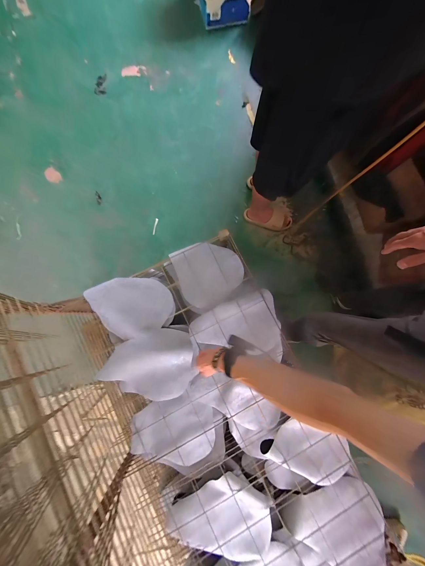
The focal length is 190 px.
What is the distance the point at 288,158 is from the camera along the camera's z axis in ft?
3.026

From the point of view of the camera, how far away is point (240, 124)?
4.622 ft

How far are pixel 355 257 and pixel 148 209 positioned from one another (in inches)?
53.05

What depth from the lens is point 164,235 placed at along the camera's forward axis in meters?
1.324

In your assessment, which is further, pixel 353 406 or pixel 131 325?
pixel 131 325

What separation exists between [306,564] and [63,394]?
4.187 feet

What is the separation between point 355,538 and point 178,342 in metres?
0.833

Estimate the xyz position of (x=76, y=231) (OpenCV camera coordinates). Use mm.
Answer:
(-900, -340, 1290)

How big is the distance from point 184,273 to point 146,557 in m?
0.862

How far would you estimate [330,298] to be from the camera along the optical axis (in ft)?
3.967

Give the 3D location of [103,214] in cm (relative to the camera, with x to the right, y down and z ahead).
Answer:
(-71.4, -45.2, 127.5)

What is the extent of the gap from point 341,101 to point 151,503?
1.520 metres

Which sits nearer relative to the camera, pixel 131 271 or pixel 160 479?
pixel 160 479

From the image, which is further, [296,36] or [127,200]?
[127,200]

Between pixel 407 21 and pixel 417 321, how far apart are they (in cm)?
68.4

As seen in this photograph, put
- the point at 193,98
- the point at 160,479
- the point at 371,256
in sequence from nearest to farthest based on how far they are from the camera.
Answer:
the point at 160,479 → the point at 371,256 → the point at 193,98

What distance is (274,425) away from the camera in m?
0.696

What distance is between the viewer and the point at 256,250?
1240mm

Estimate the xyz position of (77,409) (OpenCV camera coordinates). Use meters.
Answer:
(-0.792, 0.742, 1.141)

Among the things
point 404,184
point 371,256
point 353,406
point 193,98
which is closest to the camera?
point 353,406

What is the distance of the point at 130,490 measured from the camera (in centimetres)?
65.8

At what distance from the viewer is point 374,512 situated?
671mm

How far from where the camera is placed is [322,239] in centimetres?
126.7
